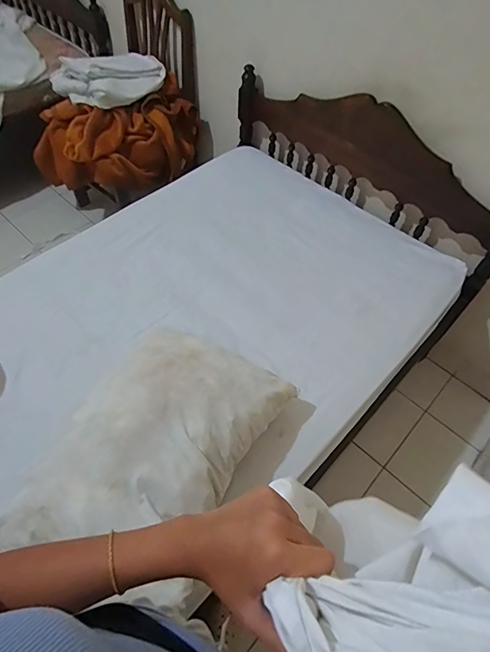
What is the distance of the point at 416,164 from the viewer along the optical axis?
1257 mm

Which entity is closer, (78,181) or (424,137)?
(424,137)

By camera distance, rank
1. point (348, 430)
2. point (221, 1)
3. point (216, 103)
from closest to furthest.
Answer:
point (348, 430), point (221, 1), point (216, 103)

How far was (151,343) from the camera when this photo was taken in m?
0.915

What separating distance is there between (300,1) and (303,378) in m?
1.227

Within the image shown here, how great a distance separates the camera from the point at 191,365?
0.838 metres

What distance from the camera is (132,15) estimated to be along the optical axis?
5.506 ft

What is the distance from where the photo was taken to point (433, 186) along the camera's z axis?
4.109 ft

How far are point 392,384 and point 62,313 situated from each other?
950 mm

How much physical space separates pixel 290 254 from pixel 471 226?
547 mm

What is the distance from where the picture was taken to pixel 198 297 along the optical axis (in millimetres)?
1199

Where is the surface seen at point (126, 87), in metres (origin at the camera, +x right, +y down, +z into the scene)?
(-0.456, -0.919, 1.548)

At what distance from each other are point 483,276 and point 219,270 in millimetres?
842

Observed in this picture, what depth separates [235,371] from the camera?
2.811 ft

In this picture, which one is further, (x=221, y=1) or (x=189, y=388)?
(x=221, y=1)

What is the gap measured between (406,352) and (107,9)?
2.041m

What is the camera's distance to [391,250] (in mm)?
1284

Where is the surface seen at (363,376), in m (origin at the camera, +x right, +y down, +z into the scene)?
(0.303, 0.129, 1.027)

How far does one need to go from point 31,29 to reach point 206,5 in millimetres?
1241

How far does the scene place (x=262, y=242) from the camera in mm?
1310

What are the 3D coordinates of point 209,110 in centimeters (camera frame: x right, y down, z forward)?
(-15.6, -93.3, 173.9)

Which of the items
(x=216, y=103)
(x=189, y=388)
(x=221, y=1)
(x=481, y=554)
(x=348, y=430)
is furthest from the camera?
(x=216, y=103)

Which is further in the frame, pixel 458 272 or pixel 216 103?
pixel 216 103
